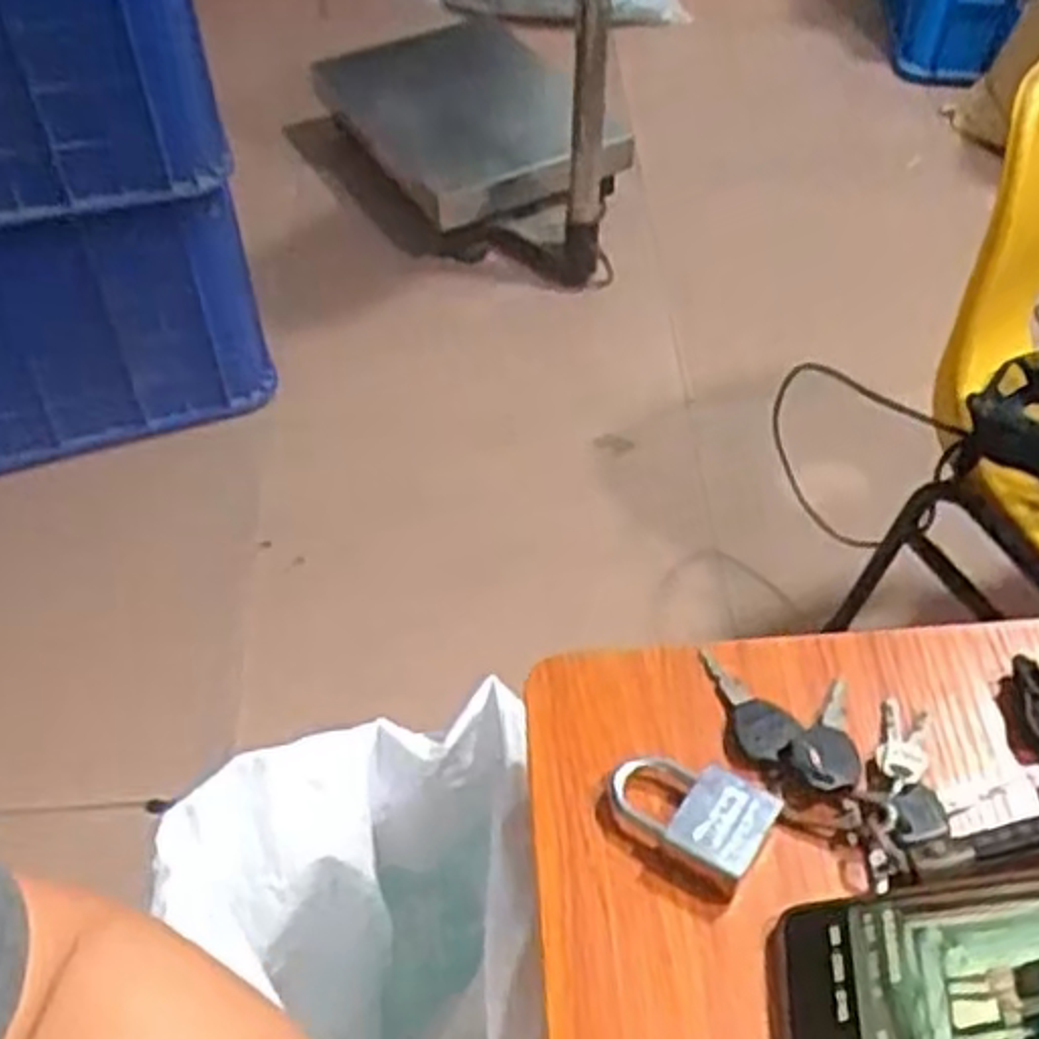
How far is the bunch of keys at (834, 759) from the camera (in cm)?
48.1
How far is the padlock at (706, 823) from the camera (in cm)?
45.7
